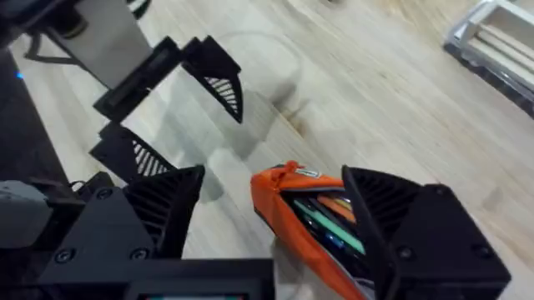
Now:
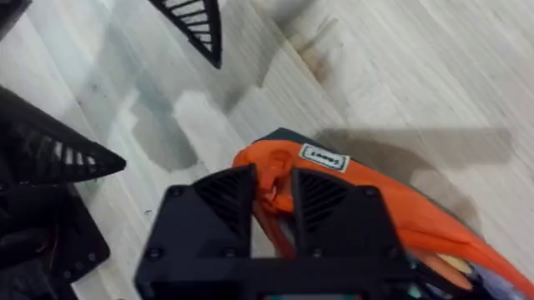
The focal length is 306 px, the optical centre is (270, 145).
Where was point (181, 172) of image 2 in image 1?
[213, 202]
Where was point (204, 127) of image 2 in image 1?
[228, 170]
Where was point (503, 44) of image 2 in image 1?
[403, 105]
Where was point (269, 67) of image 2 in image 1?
[269, 129]
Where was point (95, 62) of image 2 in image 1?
[156, 136]
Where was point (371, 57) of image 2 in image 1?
[331, 118]
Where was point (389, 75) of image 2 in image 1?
[342, 128]
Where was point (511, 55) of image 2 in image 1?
[409, 111]
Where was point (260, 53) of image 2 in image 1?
[264, 122]
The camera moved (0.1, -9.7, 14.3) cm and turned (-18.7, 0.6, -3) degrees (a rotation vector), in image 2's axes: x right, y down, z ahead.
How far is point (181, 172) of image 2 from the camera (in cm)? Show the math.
Match in image 1: (213, 202)
Lens distortion: small
With the camera's turn undone = (213, 202) rotated by (18.7, -0.6, 3) degrees = (210, 98)
Parallax in y = 98 - 172 = -74 px
Pixels from centre = 98 - 145 = -47 px
Depth = (focal length * move down - pixels from centre * move ahead) / parallax = (306 * (-9.7) - (-47) * 14.3) / (-74) = (-2968.2 - (-672.1)) / (-74) = -2296.1 / (-74) = 31.0 cm
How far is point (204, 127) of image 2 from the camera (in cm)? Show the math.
Match in image 1: (228, 170)
Lens distortion: small
With the camera's turn undone = (228, 170) rotated by (18.7, -0.6, 3) degrees = (225, 66)
Parallax in y = 66 - 127 = -61 px
Pixels from centre = 66 - 145 = -79 px
Depth = (focal length * move down - pixels from centre * move ahead) / parallax = (306 * (-9.7) - (-79) * 14.3) / (-61) = (-2968.2 - (-1129.7)) / (-61) = -1838.5 / (-61) = 30.1 cm
